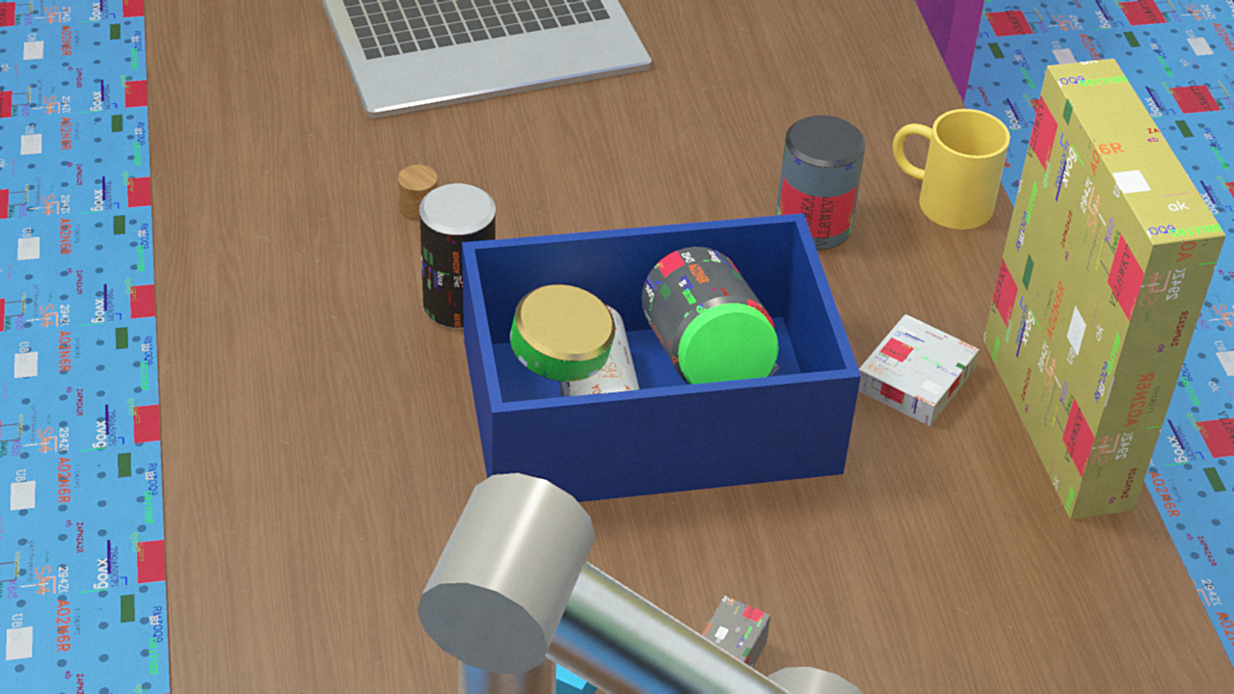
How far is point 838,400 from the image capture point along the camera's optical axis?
1.679 m

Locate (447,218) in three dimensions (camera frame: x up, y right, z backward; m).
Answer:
(0.111, -0.146, -1.775)

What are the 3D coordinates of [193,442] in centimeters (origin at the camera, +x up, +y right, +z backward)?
(-8.1, -35.9, -174.4)

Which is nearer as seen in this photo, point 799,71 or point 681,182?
point 681,182

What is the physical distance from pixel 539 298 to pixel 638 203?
29.3 centimetres

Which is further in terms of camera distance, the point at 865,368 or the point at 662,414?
the point at 865,368

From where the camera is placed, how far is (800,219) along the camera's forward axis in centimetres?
179.5

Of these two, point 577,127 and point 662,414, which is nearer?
point 662,414

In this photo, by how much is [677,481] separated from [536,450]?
132 mm

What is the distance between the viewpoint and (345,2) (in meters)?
2.172

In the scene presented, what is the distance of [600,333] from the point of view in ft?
5.601

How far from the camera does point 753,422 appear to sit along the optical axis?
1.681m

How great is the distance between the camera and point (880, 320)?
1.882 metres

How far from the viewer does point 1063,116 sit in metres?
1.629

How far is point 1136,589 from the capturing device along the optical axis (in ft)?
5.487

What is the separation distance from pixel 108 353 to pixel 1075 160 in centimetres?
173.1

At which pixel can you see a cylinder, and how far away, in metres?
(415,189), 1.926 metres

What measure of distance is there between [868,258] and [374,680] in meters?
0.651
